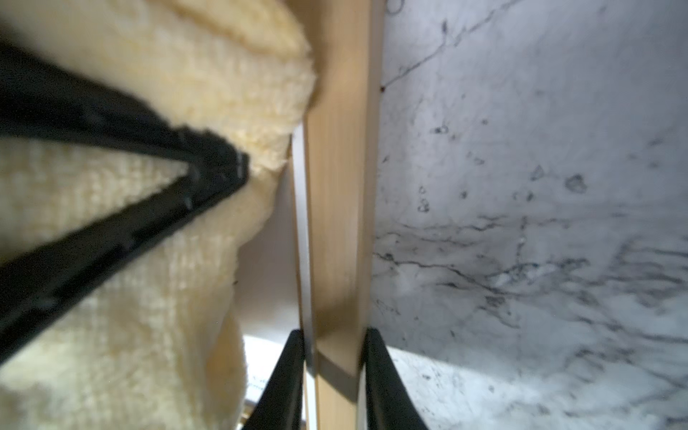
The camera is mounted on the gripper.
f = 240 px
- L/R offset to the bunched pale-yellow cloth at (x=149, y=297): 4.3cm to the left
